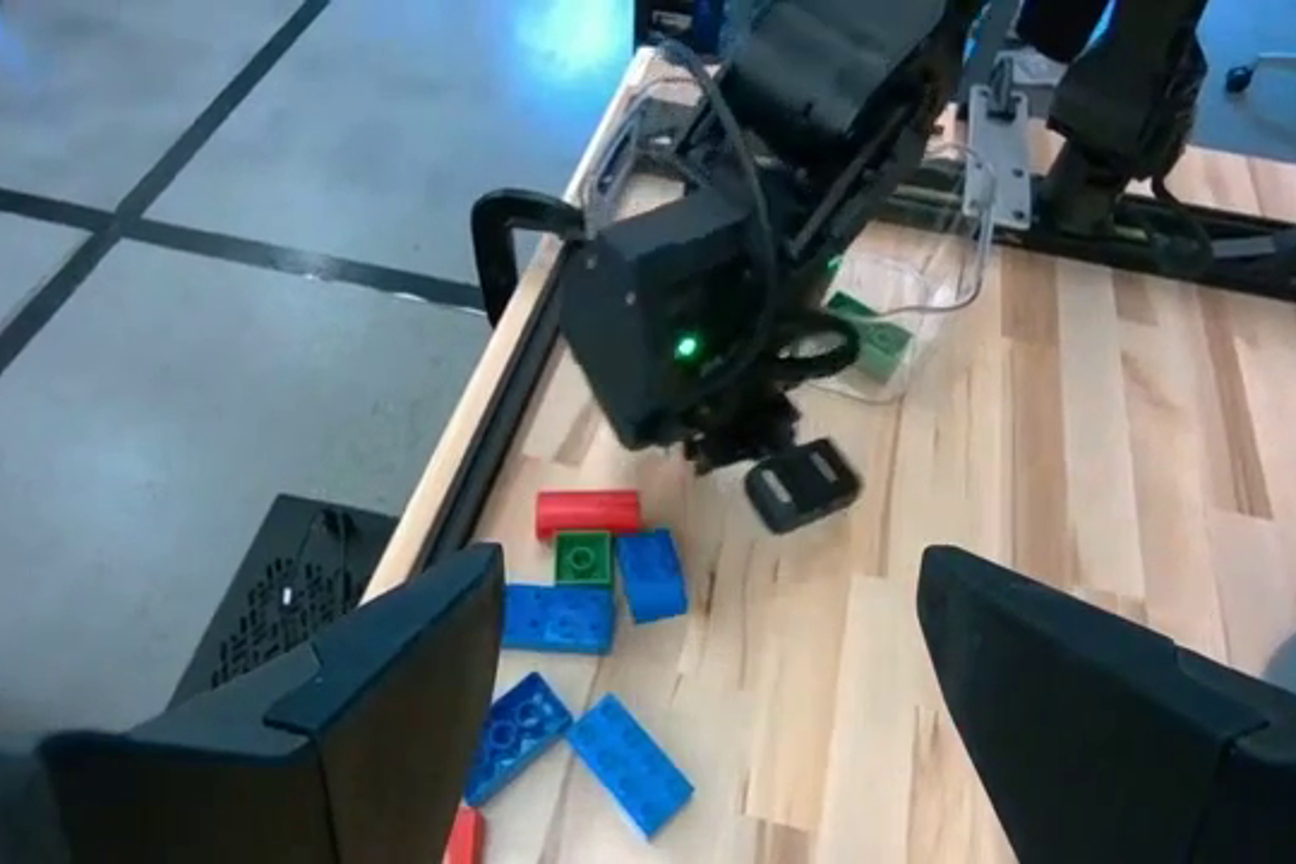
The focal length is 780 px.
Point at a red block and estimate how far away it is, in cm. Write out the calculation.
Position in the image: (570, 512)
Edge pixels: (537, 517), (640, 508)
Apparent span = √((640 - 537)² + (517 - 508)²) = 103 px
Actual span ≈ 6.1 cm
Distance from the camera = focal length · actual span / apparent span = 780 · 6.1 / 103 = 46.2 cm
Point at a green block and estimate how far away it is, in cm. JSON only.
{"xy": [584, 567], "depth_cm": 44.3}
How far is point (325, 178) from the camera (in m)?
1.901
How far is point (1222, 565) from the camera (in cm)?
47.5
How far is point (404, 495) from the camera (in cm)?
144.3
